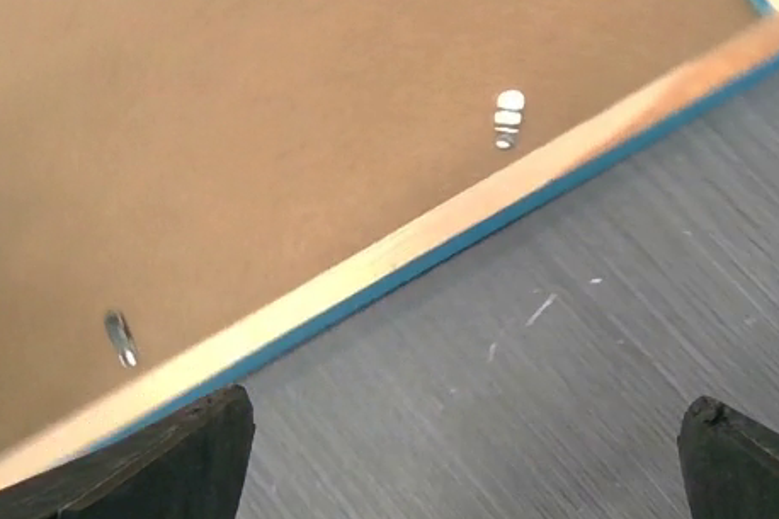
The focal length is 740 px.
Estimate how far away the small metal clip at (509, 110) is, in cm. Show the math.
Real size ≈ 2.6 cm
Endpoints: (502, 149), (513, 89)
Apparent size = √((513 − 502)² + (149 − 89)²) = 61 px
Distance from the camera = focal length × real size ÷ apparent size = 740 × 2.6 ÷ 61 = 31.5 cm
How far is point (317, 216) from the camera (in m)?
0.307
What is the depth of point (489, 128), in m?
0.305
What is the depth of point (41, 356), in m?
0.316
